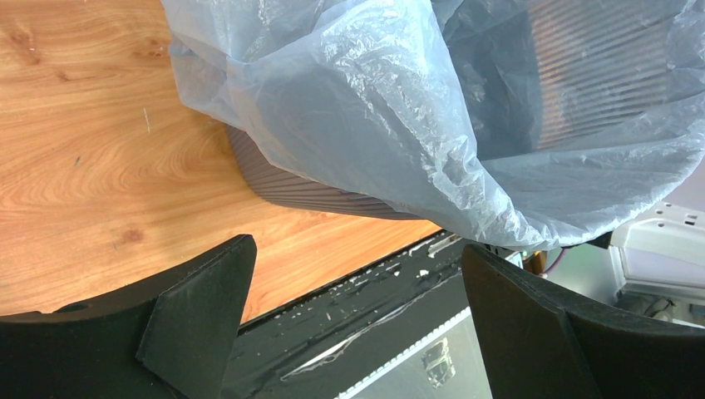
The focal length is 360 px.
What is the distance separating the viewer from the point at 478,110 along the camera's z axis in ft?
1.051

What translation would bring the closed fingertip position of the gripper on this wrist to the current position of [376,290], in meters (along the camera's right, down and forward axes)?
(0.022, 0.089, 0.293)

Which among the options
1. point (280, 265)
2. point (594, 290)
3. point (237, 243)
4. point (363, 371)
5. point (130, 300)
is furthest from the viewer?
point (594, 290)

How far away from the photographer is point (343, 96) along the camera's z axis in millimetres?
97

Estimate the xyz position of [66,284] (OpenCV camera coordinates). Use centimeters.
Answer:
(-23.7, 6.6, 28.8)

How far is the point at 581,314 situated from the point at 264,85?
103 millimetres

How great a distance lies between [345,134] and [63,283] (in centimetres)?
30.8

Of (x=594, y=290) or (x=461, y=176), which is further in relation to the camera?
(x=594, y=290)

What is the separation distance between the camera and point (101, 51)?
1.001 ft

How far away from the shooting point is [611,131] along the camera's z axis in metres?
0.240

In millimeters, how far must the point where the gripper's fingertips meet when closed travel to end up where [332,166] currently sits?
43

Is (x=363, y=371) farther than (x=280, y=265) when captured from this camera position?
Yes

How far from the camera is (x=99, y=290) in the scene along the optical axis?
0.981 feet

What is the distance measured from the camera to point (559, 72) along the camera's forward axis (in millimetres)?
274

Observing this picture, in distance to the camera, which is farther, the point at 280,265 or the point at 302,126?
the point at 280,265

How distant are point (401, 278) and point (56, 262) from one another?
35.2 cm

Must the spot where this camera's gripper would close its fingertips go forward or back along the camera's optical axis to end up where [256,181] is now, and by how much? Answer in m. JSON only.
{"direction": "forward", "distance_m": 0.194}

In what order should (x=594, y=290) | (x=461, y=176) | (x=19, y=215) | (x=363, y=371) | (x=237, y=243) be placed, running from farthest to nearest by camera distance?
1. (x=594, y=290)
2. (x=363, y=371)
3. (x=19, y=215)
4. (x=237, y=243)
5. (x=461, y=176)

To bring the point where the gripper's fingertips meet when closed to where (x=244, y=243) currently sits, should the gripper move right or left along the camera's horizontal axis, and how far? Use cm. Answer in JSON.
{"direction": "left", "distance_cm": 4.3}

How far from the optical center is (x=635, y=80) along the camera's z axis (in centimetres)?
23.9

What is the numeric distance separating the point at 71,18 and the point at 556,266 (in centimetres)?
73.7

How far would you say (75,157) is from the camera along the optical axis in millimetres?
294

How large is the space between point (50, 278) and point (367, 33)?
0.331 m

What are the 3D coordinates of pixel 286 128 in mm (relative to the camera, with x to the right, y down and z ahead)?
(-24, -25, 119)

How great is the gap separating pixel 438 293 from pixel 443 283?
0.049 feet

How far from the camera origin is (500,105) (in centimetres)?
30.8

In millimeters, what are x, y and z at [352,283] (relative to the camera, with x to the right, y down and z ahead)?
(-7, 96, 426)
